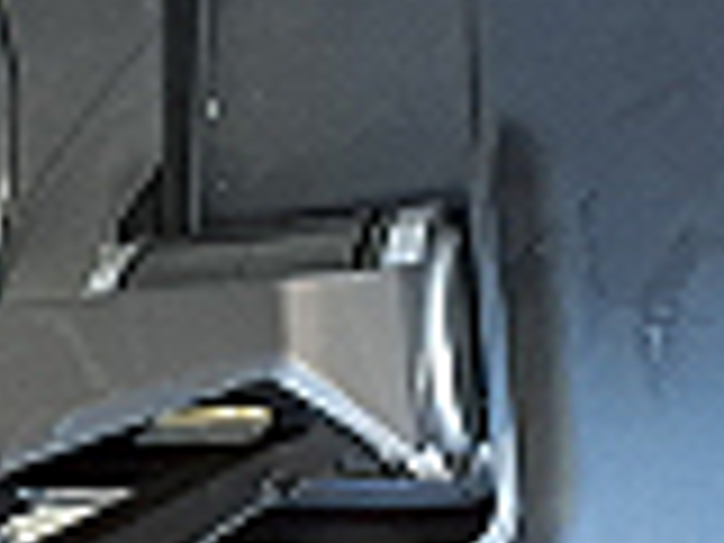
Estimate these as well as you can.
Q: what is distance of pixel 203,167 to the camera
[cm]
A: 48.9 cm
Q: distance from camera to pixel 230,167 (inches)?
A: 19.1 in
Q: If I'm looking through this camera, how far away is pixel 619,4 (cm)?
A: 38.9 cm
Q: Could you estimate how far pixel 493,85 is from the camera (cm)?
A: 40.7 cm
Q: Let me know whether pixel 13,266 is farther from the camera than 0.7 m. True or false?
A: false
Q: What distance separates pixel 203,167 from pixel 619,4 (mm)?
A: 252 mm
